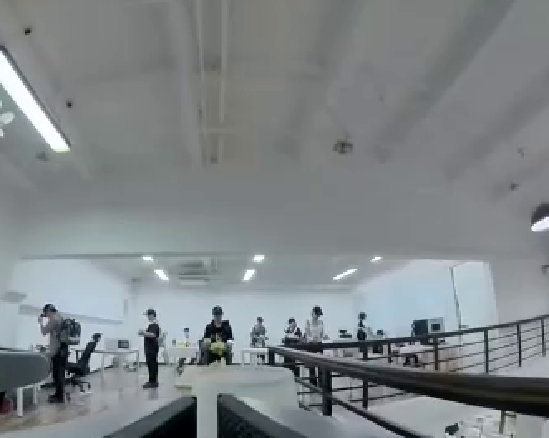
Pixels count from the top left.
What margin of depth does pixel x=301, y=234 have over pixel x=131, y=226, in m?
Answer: The range offset of pixel x=301, y=234 beyond pixel x=131, y=226 is 0.57 m.
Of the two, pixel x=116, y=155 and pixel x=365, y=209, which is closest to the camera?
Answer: Checking pixel x=116, y=155 against pixel x=365, y=209, the one with less depth is pixel x=116, y=155.
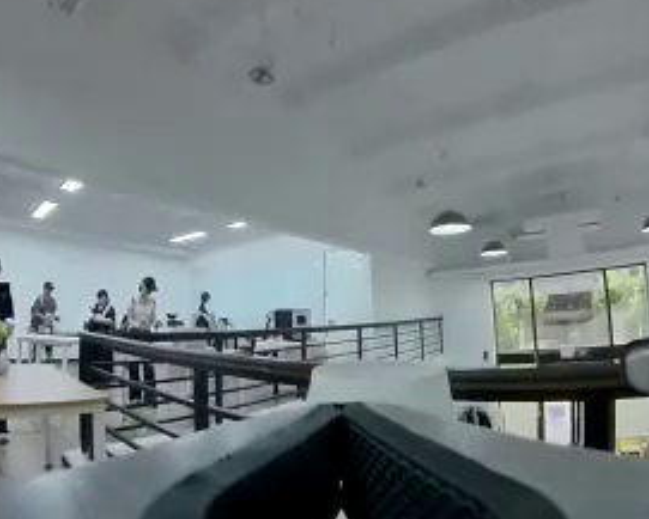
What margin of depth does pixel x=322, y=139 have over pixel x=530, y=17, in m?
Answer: The range offset of pixel x=322, y=139 beyond pixel x=530, y=17 is 2.27 m.
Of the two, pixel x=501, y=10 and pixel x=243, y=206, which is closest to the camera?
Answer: Checking pixel x=501, y=10 against pixel x=243, y=206, the one with less depth is pixel x=501, y=10.
